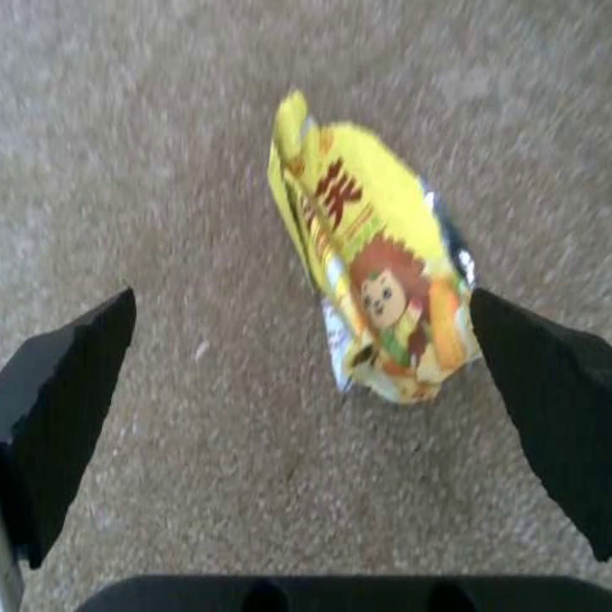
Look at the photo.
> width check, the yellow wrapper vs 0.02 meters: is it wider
yes
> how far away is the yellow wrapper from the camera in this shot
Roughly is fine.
0.17 meters
